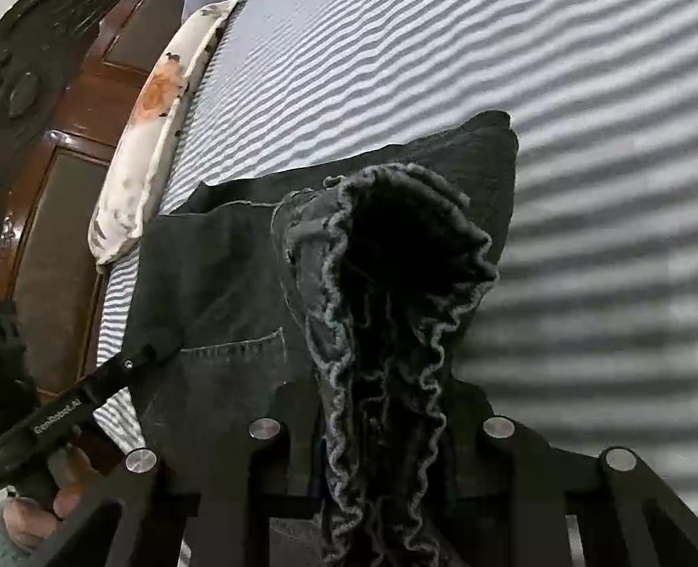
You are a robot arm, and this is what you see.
Of pixel (x=436, y=86) and pixel (x=620, y=397), which one is farther from the camera?
Pixel (x=436, y=86).
How far into the scene is pixel (x=607, y=179), counting from the camera?
143 mm.
How far from the camera would you say pixel (x=148, y=353) is?
249 mm.
need distance pixel (x=413, y=127) to pixel (x=584, y=198)
125 mm.
How far apart are pixel (x=148, y=353) and pixel (x=607, y=179) in real space, point to point?
278 mm.
